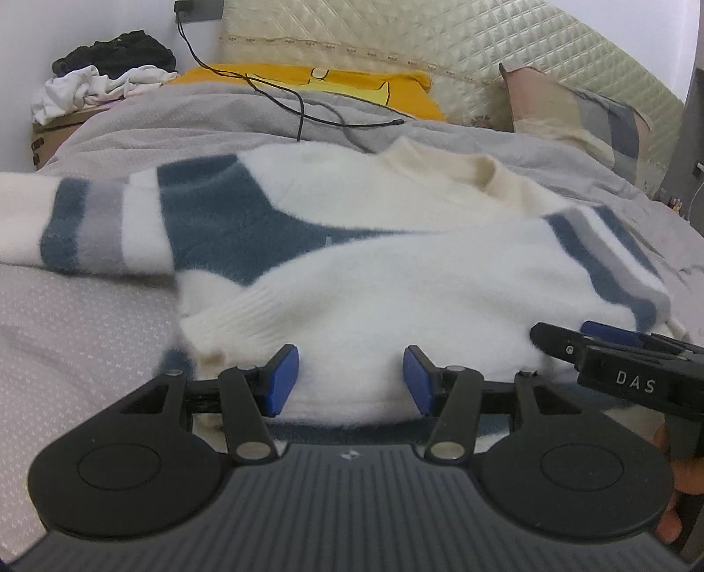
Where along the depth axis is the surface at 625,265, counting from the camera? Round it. 0.26 m
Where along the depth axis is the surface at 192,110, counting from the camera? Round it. 0.40 m
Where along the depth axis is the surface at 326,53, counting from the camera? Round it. 0.73 m
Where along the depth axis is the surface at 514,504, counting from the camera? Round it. 0.04 m
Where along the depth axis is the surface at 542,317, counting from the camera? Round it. 0.19 m
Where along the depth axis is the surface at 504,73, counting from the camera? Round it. 0.70 m
